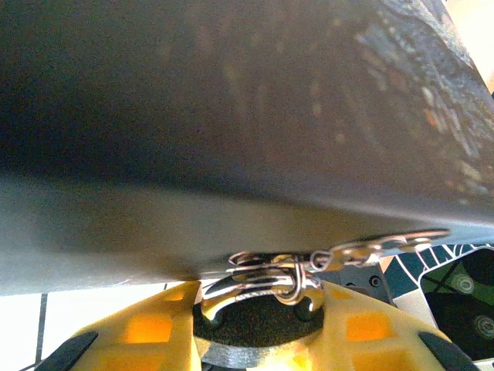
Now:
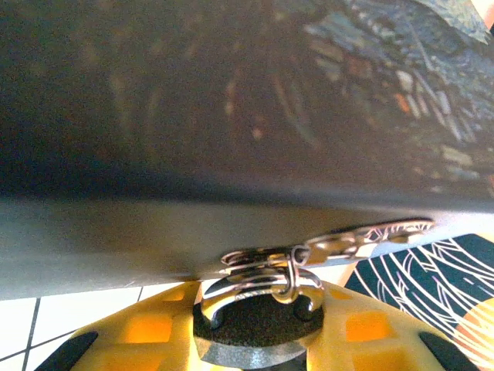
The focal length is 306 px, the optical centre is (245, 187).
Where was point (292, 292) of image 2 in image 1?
moved
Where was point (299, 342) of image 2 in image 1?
moved
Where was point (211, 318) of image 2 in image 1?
moved
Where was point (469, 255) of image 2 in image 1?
out of view
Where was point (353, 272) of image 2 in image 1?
[394, 258]
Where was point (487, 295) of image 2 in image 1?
out of view
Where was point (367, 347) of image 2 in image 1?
on the gripper
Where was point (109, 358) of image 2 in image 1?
on the gripper
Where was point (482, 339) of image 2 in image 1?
out of view
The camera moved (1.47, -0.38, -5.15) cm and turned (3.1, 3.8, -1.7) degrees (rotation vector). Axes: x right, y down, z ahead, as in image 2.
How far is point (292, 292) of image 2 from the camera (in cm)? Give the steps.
Match in image 1: it moved, so can't triangulate
Estimated depth ≈ 6.4 cm
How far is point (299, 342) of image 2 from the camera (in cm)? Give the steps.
Match in image 1: it moved, so can't triangulate
Estimated depth ≈ 7.2 cm
